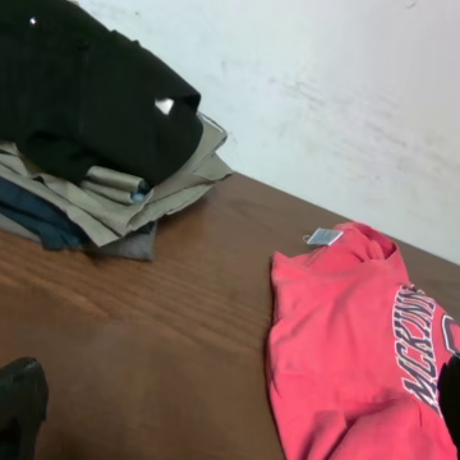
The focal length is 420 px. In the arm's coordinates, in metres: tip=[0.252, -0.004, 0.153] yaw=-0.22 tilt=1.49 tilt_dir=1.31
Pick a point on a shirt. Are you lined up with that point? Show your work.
Shirt: at (357, 345)
Going straight down, the gripper lands: below the image
Offset right in the image ≈ 0.185 m
Offset up in the image ≈ 0.208 m
Image right, in the arm's axes = (cos(yaw), sin(yaw)) = (cos(-0.22), sin(-0.22)) = (0.976, -0.218)
Image up, in the arm's axes = (-sin(yaw), cos(yaw)) = (0.218, 0.976)
Move = offset right · image right + offset up · image up = 0.185 · (0.976, -0.218) + 0.208 · (0.218, 0.976) = (0.226, 0.163) m
New position = tip + move = (0.252, -0.004) + (0.226, 0.163) = (0.478, 0.159) m
Length of the move = √(0.226² + 0.163²) = 0.279 m
Lined up (within 0.02 m)? 0.279 ≥ 0.02, so no
